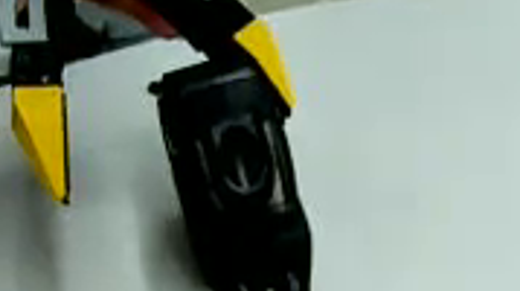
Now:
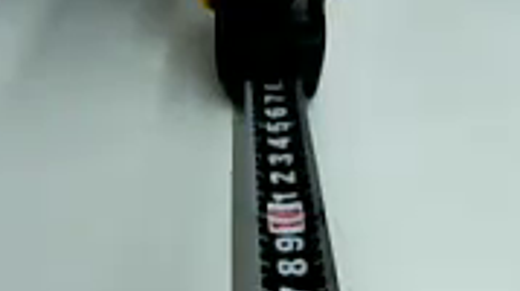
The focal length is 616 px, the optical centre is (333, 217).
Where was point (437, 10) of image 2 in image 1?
[378, 133]
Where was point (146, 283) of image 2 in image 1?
out of view
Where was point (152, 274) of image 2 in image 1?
out of view
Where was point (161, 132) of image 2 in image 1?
out of view
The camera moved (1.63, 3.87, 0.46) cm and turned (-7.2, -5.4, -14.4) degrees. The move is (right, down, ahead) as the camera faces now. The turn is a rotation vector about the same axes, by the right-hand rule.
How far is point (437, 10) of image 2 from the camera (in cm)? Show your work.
Same point in image 1: (378, 133)
Lens distortion: too large to triangulate
Estimated depth ≈ 33.5 cm
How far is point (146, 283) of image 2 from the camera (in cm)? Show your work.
Same point in image 1: out of view, so can't triangulate
Estimated depth ≈ 18.2 cm
